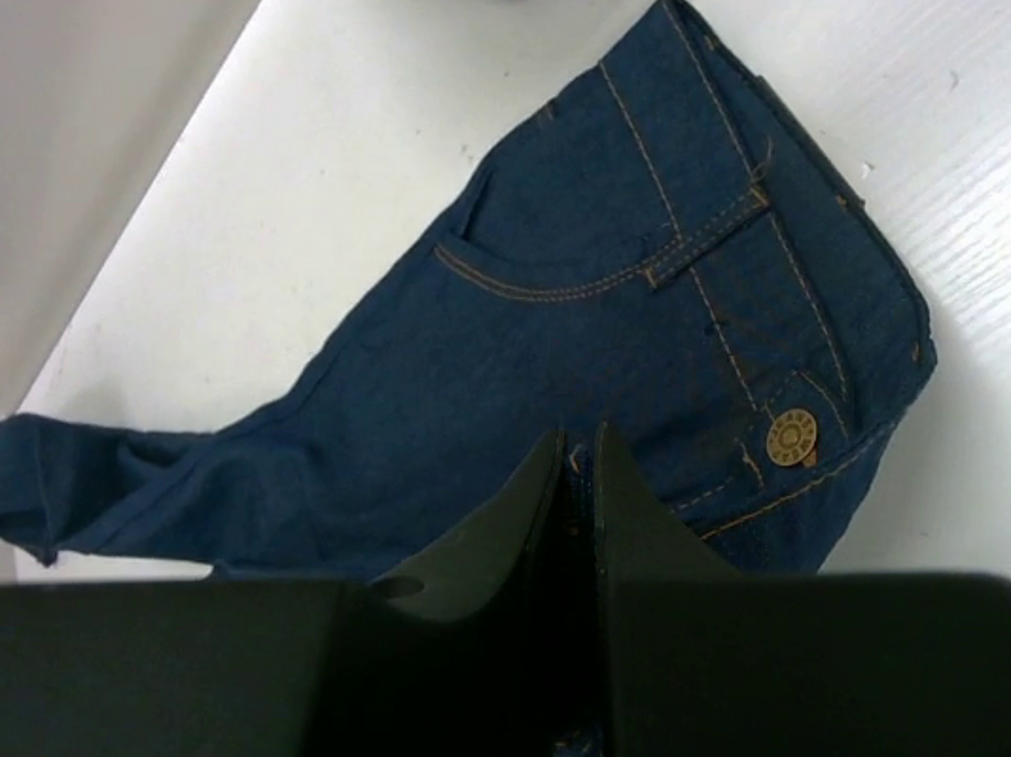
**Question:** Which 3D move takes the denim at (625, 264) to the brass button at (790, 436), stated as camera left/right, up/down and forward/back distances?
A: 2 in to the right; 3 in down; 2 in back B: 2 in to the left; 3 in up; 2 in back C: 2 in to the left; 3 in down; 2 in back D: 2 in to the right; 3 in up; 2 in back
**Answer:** A

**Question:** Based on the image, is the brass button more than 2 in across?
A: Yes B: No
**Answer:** B

